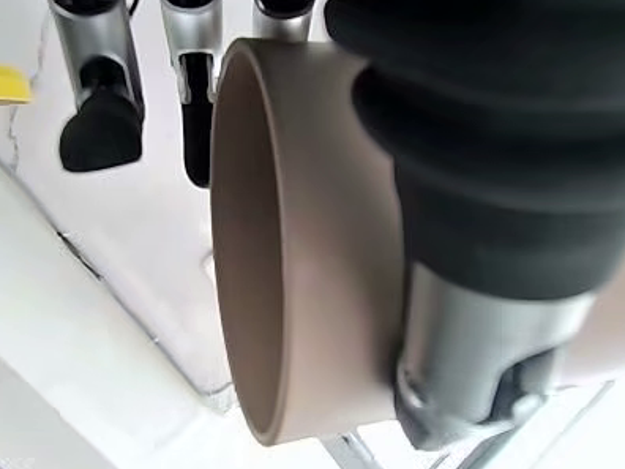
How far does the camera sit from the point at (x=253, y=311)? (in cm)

18.2 cm

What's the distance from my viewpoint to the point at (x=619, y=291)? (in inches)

4.7 in

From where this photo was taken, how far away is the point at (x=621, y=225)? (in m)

0.070 m

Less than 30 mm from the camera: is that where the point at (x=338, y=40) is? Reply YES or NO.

NO

